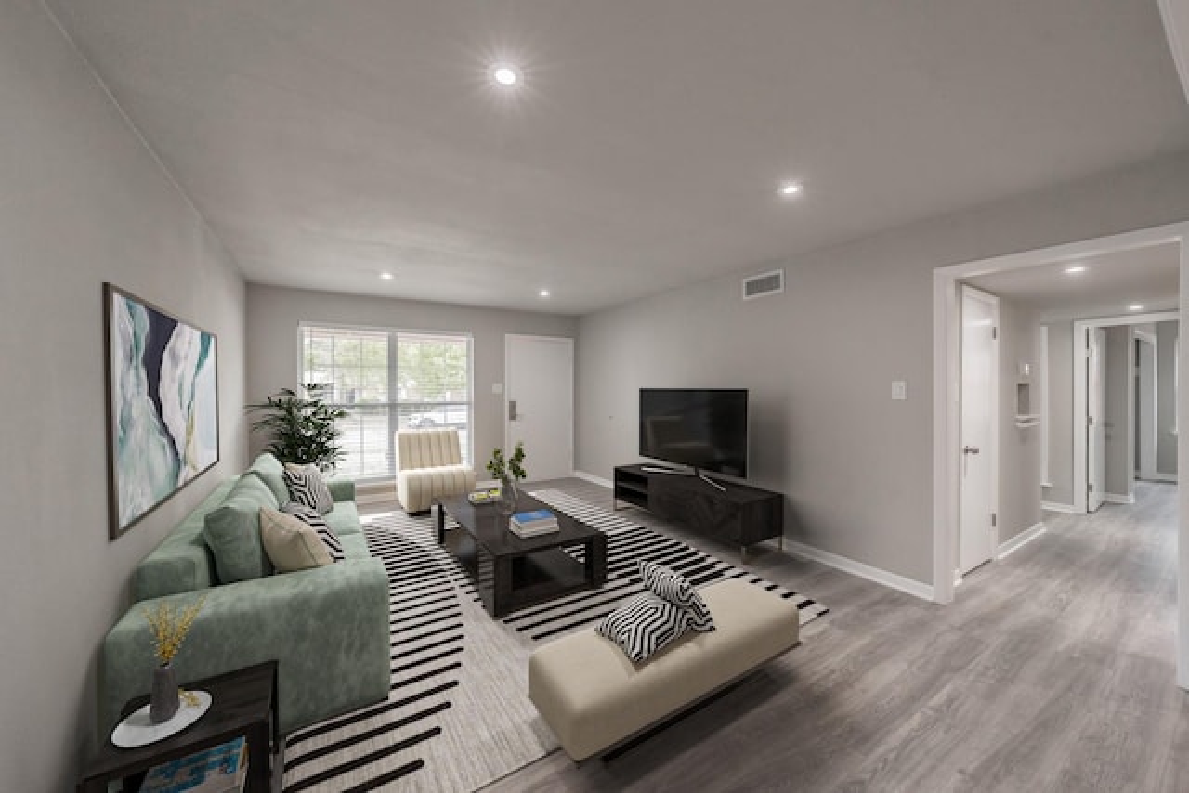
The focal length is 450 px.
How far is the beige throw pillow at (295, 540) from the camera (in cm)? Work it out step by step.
Edge pixels: (261, 544), (326, 545)
Actual size: about 28.4 cm
Size in the image = sqrt((326 - 261)^2 + (545 - 544)^2) = 65 px
Depth = focal length * actual size / size in the image = 450 * 28.4 / 65 = 196.6 cm
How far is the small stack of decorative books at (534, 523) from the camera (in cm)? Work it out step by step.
Edge pixels: (508, 527), (558, 520)
Actual size: about 33.9 cm
Size in the image = sqrt((558 - 508)^2 + (527 - 520)^2) = 50 px
Depth = focal length * actual size / size in the image = 450 * 33.9 / 50 = 305.1 cm
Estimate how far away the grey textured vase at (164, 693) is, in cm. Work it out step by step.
Edge pixels: (164, 662), (164, 722)
Actual size: about 17.0 cm
Size in the image = 722 - 662 = 60 px
Depth = focal length * actual size / size in the image = 450 * 17.0 / 60 = 127.5 cm
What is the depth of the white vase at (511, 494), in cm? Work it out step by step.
Edge pixels: (508, 476), (508, 516)
Actual size: about 29.8 cm
Size in the image = 516 - 476 = 40 px
Depth = focal length * actual size / size in the image = 450 * 29.8 / 40 = 335.2 cm
